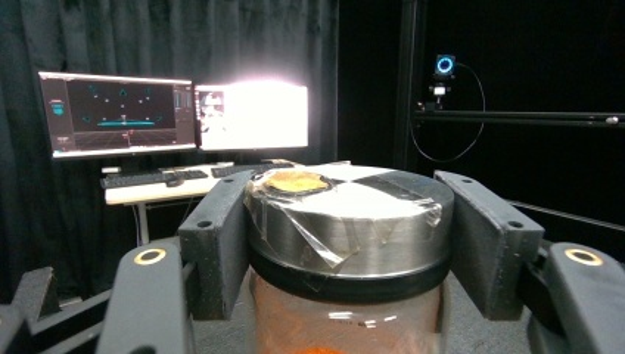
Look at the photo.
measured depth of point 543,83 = 100 cm
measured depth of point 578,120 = 83 cm
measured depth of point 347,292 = 7 cm
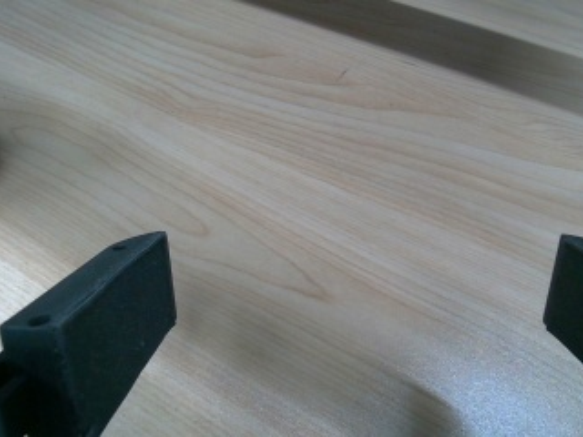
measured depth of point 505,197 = 12 cm
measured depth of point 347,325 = 9 cm
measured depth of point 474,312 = 9 cm
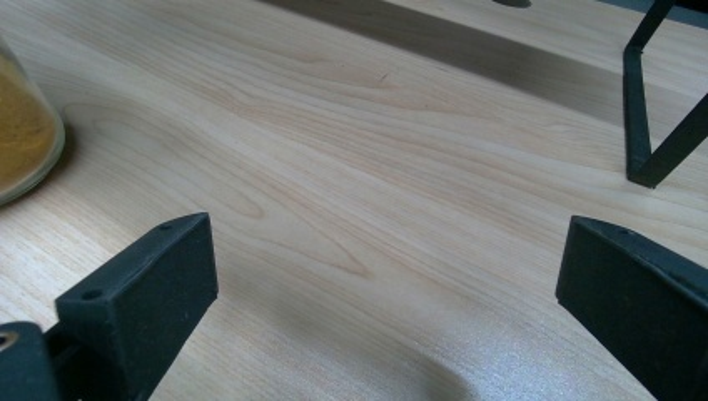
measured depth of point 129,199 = 10 cm
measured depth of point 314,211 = 11 cm
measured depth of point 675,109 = 18 cm
